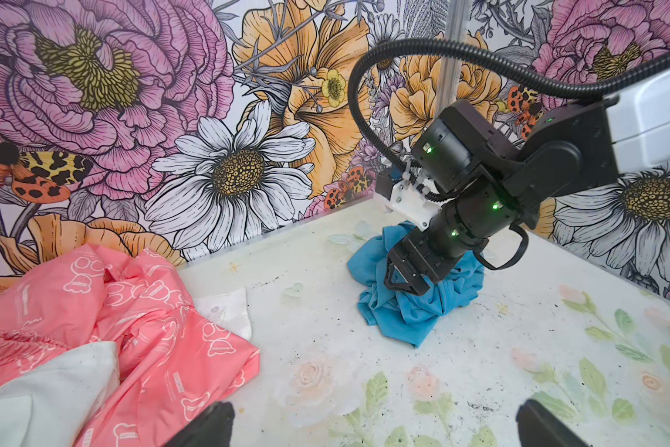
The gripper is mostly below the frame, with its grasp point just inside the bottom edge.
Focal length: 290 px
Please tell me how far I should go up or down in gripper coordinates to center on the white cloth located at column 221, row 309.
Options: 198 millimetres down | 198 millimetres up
198 millimetres down

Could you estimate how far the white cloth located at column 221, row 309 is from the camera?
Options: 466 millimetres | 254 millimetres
466 millimetres

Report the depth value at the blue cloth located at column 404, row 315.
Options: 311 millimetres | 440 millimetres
440 millimetres

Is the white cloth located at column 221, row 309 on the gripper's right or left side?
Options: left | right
left

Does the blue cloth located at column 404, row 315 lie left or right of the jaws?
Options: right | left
right

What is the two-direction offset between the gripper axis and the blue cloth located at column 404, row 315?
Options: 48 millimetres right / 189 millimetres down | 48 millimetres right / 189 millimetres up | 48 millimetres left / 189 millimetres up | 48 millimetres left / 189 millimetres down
48 millimetres right / 189 millimetres down

